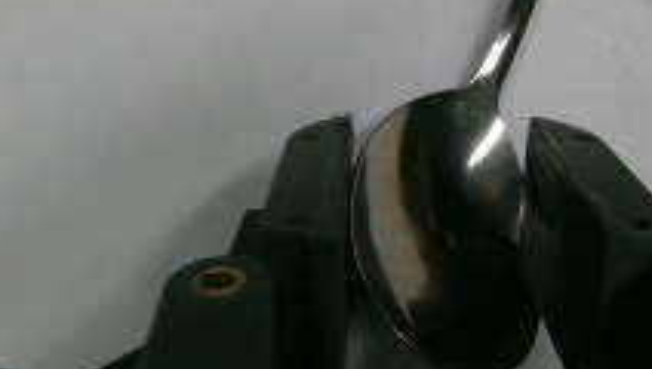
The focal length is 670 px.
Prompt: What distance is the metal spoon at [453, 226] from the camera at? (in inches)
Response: 3.7 in

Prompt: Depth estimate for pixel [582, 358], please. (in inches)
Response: 3.0 in

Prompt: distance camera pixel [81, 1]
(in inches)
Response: 5.1 in

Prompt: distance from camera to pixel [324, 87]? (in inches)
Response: 4.9 in

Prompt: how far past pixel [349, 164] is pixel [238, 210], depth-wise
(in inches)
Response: 1.0 in

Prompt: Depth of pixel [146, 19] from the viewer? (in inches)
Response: 5.1 in

